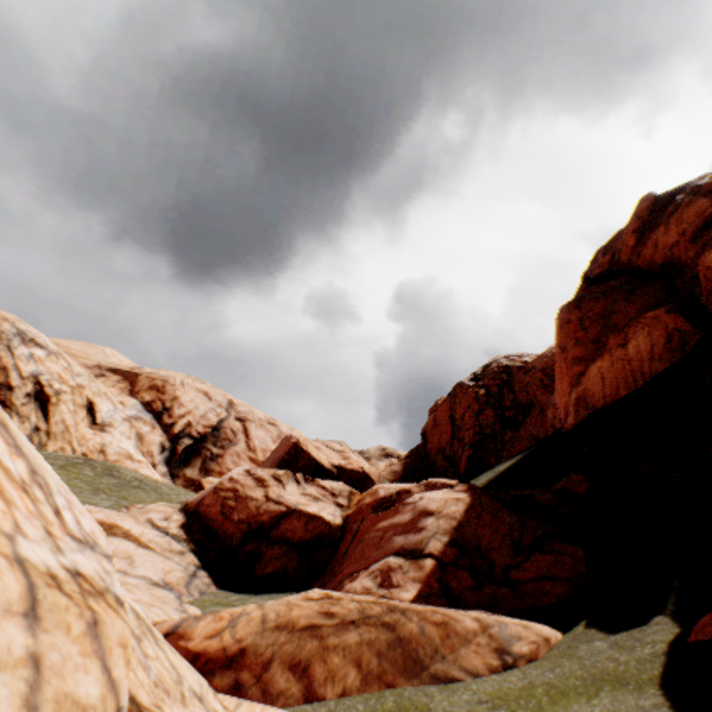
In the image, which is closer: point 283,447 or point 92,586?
point 92,586

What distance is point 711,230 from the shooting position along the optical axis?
21312mm

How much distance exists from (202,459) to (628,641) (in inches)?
2456

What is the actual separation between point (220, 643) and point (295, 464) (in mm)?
14905

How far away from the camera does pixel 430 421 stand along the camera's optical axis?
50.6 metres

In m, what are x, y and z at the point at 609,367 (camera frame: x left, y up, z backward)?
(-10.76, -0.58, -23.32)

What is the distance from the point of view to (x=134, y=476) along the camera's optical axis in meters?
39.1

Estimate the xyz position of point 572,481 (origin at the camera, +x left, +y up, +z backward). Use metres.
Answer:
(-7.17, -4.22, -18.08)

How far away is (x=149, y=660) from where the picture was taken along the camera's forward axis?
5.84 meters

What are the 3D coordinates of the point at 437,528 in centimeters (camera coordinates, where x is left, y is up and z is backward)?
(-224, -485, -1500)

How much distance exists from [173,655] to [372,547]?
1016 cm

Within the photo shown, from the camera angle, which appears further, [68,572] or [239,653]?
[239,653]

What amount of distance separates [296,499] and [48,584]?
17.8 meters

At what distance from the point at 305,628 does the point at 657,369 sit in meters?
18.6

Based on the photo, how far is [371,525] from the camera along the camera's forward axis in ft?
57.6

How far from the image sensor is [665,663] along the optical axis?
26.0ft

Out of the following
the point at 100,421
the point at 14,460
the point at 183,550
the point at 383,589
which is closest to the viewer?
the point at 14,460

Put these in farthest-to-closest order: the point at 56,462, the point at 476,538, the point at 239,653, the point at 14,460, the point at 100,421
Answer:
the point at 100,421 → the point at 56,462 → the point at 476,538 → the point at 239,653 → the point at 14,460

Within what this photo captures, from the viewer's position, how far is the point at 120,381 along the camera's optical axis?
63497mm

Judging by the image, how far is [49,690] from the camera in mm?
2844

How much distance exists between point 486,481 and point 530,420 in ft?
41.7

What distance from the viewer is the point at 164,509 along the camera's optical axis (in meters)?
21.0

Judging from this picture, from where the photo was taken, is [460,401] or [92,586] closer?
[92,586]
